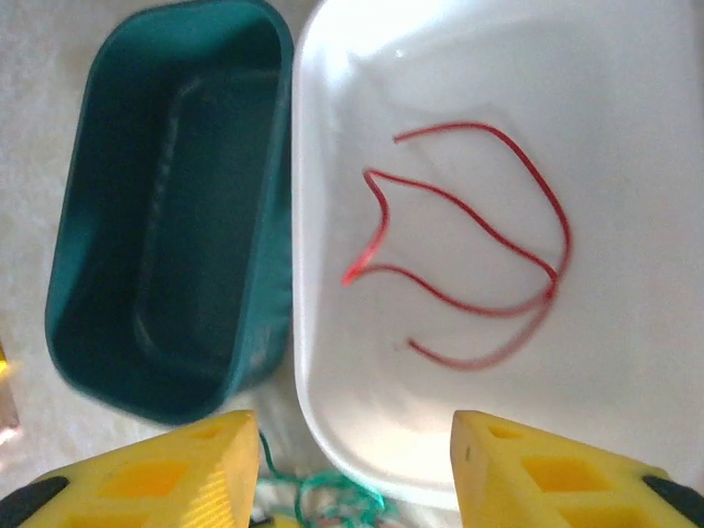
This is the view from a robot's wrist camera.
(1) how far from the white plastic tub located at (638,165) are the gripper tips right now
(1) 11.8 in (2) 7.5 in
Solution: 2
